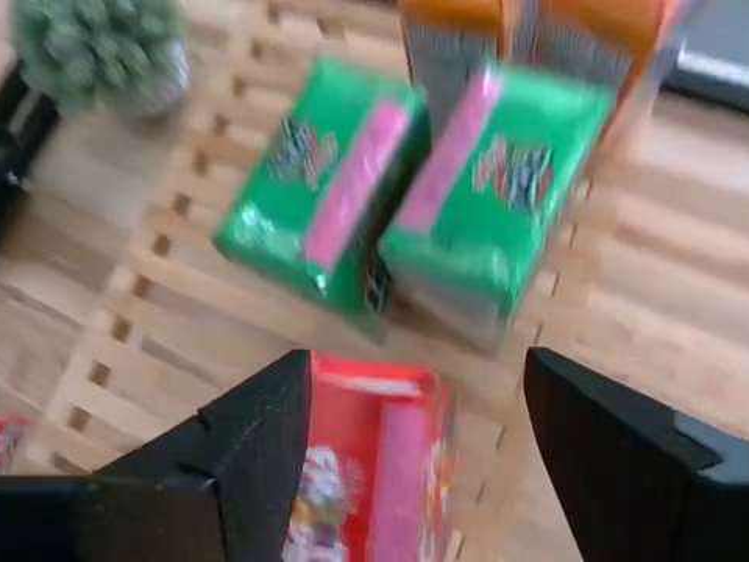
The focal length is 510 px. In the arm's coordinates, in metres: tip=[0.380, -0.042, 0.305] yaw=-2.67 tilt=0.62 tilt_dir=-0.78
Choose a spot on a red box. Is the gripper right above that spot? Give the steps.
Red box: pixel (365, 469)
Where the gripper would land: (464, 384)
Gap right in the picture ≈ -0.019 m
Gap up in the picture ≈ -0.024 m
Picture right, in the arm's axes = (cos(yaw), sin(yaw)) = (cos(-2.67), sin(-2.67)) = (-0.891, -0.454)
Picture up, in the arm's axes = (-sin(yaw), cos(yaw)) = (0.454, -0.891)
Move = gap right × picture right + gap up × picture up = -0.019 × (-0.891, -0.454) + (-0.024) × (0.454, -0.891) = (0.006, 0.030) m
New position = tip + move = (0.380, -0.042) + (0.006, 0.030) = (0.386, -0.012) m
Length of the move = √(0.006² + 0.030²) = 0.031 m
Lined up (within 0.02 m)? 0.031 ≥ 0.02, so no
